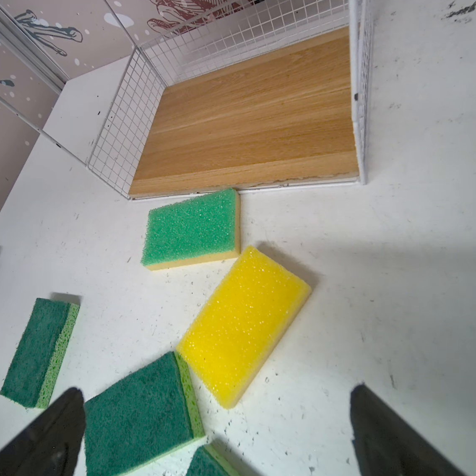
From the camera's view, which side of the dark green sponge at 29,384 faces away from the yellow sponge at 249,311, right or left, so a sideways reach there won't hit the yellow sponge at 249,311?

left

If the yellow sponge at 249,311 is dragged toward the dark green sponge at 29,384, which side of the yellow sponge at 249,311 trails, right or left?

right

